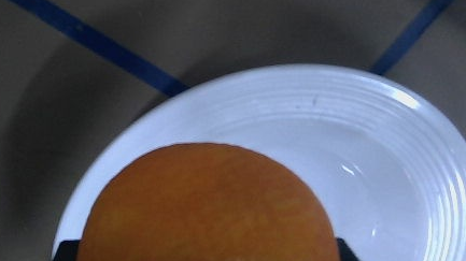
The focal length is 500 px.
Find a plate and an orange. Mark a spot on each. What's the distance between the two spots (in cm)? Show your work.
Plate: at (391, 171), depth ≈ 25.0 cm
Orange: at (207, 243), depth ≈ 12.3 cm
Gap across the image ≈ 10.5 cm
Depth gap = 25.0 − 12.3 = 12.7 cm
Distance = √(gap across the image² + depth gap²) = √(10.5² + 12.7²) = 16.5 cm
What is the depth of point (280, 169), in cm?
14.5
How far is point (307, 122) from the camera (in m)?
0.239
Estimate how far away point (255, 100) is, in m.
0.225
